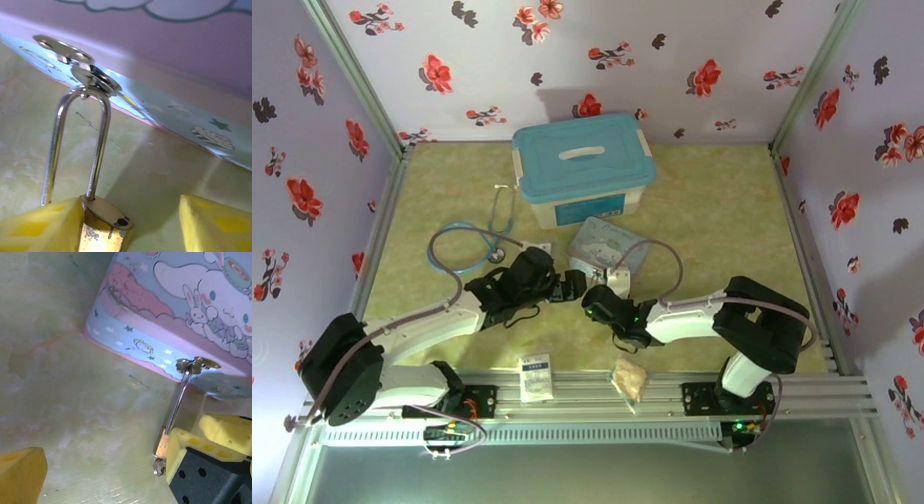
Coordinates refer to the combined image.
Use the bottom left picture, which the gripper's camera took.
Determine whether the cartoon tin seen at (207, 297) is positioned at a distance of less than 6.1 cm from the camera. no
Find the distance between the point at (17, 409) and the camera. 16.5 cm
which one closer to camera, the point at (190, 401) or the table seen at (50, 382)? the table seen at (50, 382)
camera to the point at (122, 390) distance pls 19.7 cm
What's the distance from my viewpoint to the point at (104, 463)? 18.1 cm
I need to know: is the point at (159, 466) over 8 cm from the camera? yes
